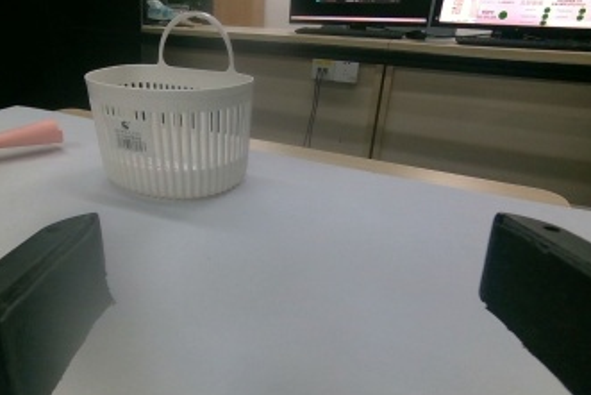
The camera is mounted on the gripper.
Does the basket at pixel 172,113 fit in 300 millimeters of space side to side? Write 1 for yes and 0 for no. 1
What depth would a depth sensor at the camera report for the basket at pixel 172,113? Around 312 millimeters
